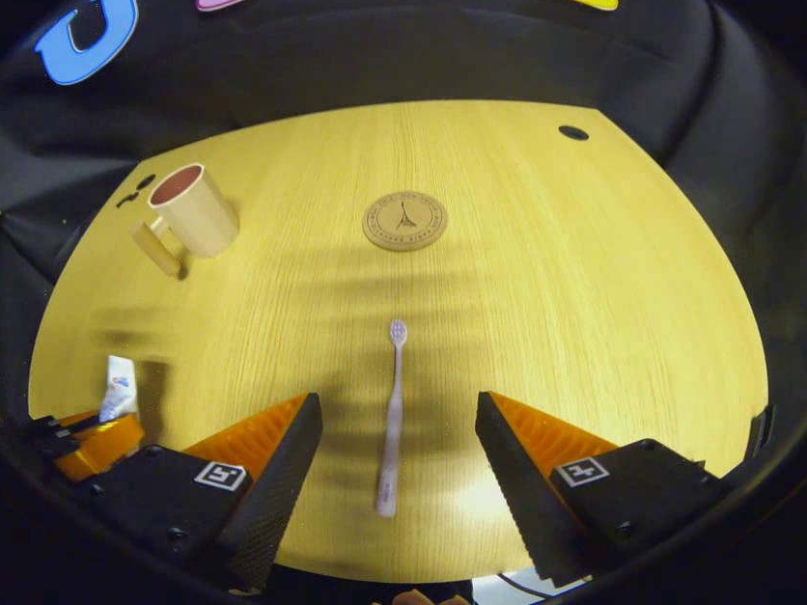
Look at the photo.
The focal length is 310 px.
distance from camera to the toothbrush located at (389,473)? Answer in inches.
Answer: 7.0 in.
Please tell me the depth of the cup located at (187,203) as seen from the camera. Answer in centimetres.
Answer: About 28.1 cm from the camera.
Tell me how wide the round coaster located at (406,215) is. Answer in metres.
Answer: Something like 0.093 m.
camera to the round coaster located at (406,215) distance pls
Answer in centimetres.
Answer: About 34.1 cm.
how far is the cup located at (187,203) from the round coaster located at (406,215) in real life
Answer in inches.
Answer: It's about 9.7 in.
